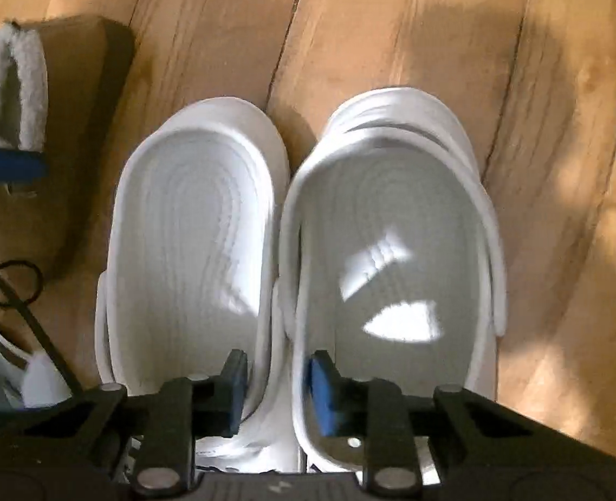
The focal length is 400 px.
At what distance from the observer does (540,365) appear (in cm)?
22.5

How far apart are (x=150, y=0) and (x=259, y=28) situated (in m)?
0.109

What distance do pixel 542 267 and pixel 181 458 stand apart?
23.2 cm

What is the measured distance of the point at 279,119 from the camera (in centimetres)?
25.7

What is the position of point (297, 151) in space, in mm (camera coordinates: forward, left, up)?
(256, 6, 64)

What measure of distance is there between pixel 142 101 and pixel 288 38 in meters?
0.124

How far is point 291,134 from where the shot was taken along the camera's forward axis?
255 millimetres

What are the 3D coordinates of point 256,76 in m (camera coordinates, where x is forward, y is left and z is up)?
(0.258, 0.033, 0.119)

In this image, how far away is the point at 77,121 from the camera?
272 mm

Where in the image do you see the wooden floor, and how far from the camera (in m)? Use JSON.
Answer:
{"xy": [411, 16], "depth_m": 0.226}

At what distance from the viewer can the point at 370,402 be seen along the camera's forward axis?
83 mm

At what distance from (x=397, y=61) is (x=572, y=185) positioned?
13.3 centimetres

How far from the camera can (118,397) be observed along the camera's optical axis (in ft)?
0.255

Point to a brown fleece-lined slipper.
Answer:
[25,123]

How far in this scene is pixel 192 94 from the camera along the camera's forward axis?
10.71 inches

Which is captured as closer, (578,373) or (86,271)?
(578,373)

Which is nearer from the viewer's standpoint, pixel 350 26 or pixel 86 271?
pixel 350 26

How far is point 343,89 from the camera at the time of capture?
0.243m
